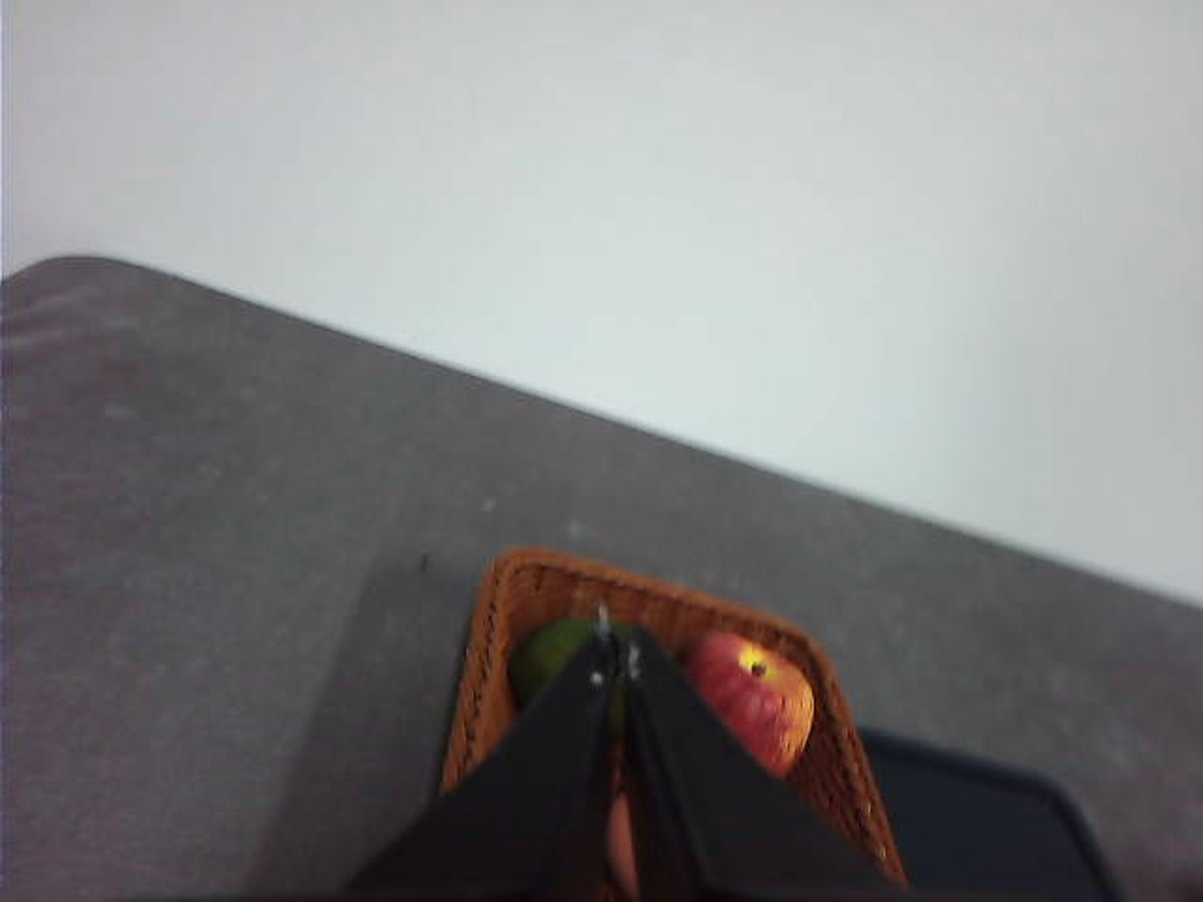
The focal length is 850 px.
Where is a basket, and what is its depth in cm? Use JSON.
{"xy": [532, 587], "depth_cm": 45.7}
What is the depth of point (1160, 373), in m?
0.778
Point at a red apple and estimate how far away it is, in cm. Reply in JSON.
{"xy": [762, 696], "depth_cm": 40.1}
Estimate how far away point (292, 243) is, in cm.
70.7
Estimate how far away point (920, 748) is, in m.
0.532
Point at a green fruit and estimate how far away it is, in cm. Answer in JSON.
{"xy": [553, 643], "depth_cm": 40.7}
